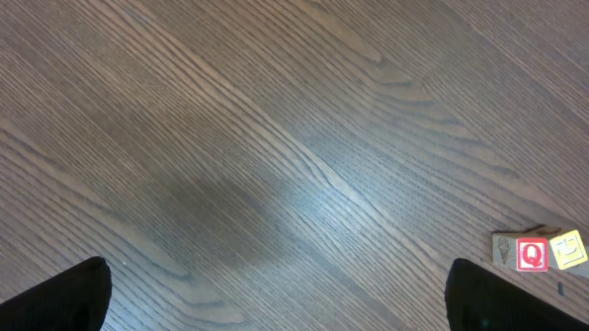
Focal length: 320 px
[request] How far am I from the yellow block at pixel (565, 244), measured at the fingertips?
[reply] approx. 33.8 cm
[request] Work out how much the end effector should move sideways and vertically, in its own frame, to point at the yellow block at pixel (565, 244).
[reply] right by 27.0 cm / down by 12.5 cm
